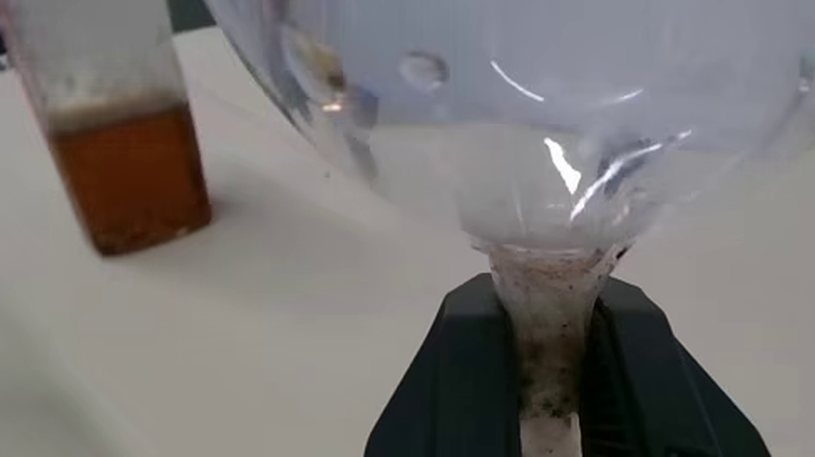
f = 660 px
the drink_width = 6 cm
